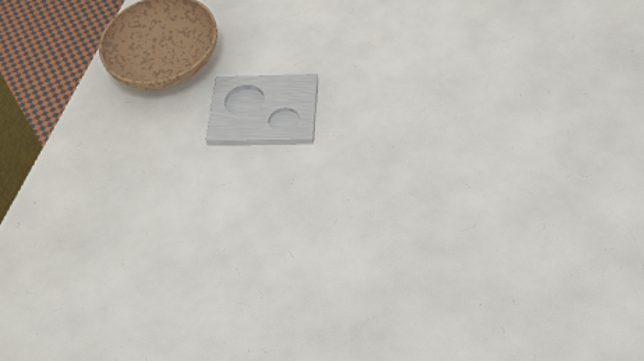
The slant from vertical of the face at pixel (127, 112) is 90°.
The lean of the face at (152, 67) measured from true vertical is 90°.
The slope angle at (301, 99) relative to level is 0°.
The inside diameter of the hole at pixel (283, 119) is 1in.
